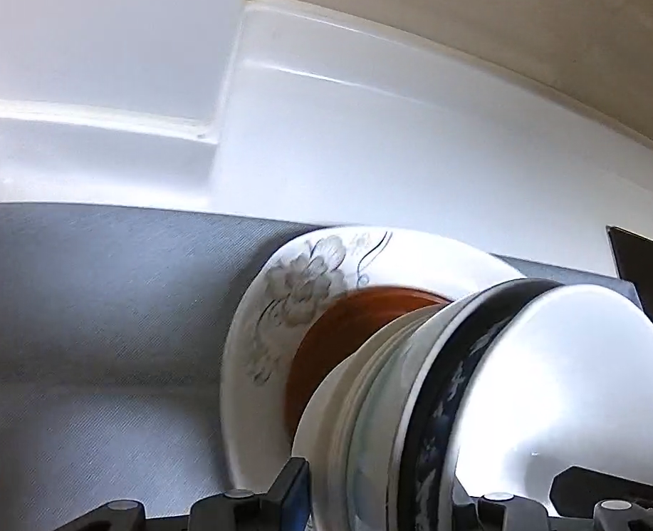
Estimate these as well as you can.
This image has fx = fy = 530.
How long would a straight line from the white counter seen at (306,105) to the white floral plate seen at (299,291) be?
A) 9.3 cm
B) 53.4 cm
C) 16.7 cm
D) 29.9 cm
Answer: C
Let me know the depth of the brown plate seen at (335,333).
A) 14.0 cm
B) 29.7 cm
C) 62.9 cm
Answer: B
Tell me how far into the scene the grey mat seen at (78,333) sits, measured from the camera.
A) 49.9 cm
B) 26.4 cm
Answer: B
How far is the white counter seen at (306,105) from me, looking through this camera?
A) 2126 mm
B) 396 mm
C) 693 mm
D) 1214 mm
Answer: B
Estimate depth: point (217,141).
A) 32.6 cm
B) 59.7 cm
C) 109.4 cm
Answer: A
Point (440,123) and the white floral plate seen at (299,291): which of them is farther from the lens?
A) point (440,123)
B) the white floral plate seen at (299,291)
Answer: A
